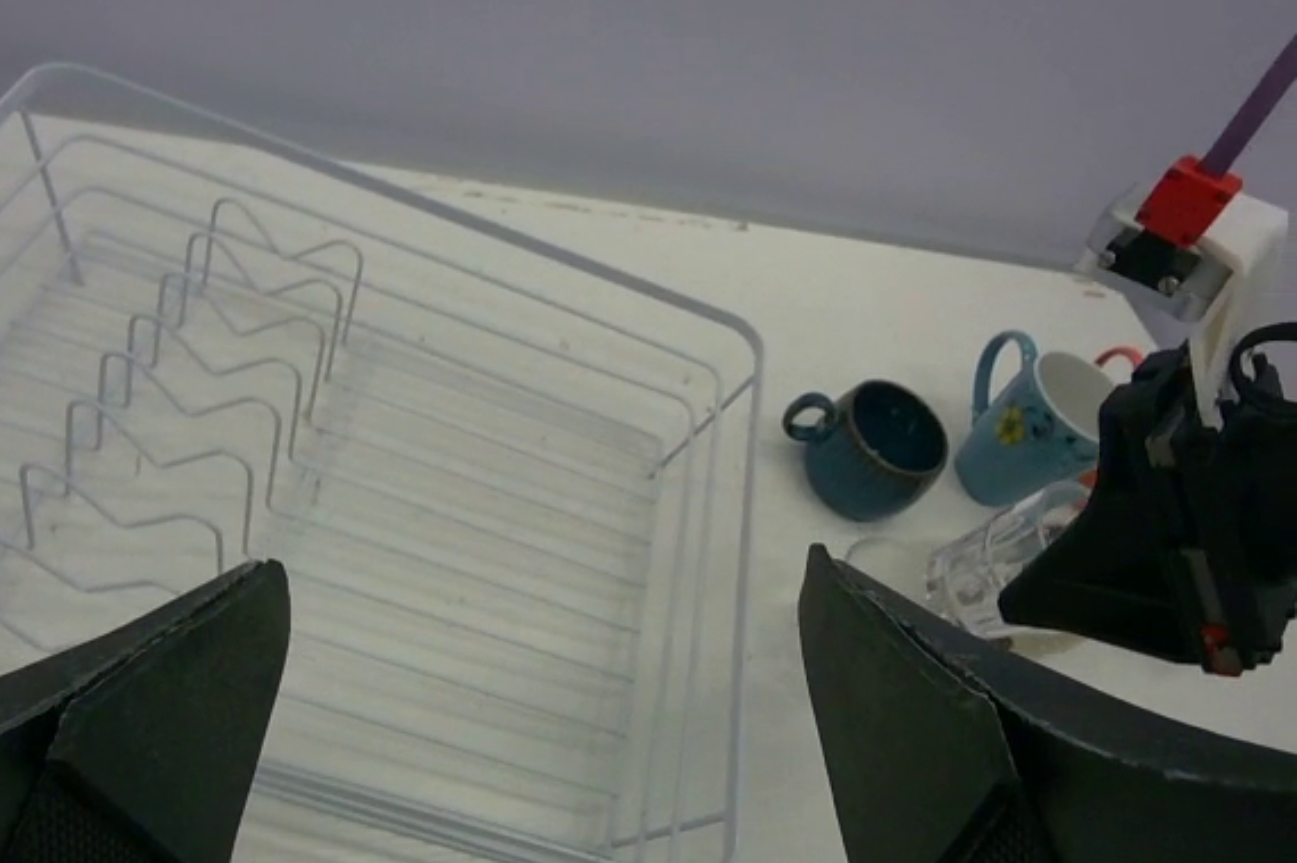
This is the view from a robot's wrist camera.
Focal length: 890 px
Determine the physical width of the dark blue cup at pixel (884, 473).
~9.6 cm
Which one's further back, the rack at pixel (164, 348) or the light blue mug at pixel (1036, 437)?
the light blue mug
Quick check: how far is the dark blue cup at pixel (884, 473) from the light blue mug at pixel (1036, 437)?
~12.1 cm
